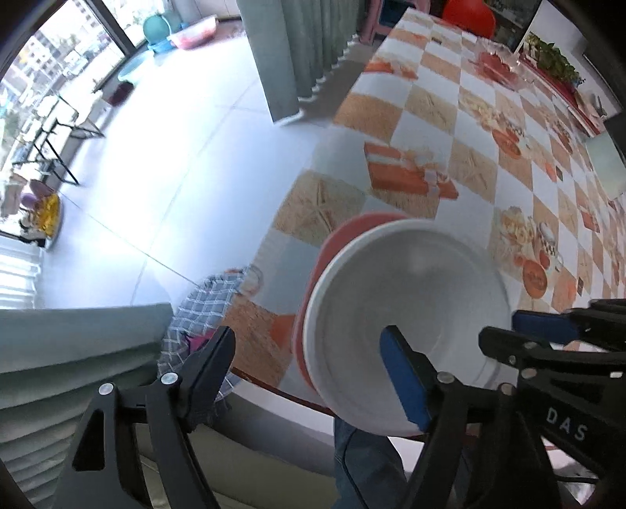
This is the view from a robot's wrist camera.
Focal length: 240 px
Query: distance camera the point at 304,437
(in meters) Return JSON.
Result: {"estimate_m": 0.687}
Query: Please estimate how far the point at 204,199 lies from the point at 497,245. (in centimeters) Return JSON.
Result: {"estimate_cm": 89.6}
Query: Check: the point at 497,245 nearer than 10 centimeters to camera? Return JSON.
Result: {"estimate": false}
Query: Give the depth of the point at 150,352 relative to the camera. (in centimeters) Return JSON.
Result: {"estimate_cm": 61.2}
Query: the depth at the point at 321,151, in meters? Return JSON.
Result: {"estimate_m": 0.206}
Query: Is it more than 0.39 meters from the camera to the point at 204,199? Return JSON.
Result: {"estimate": true}
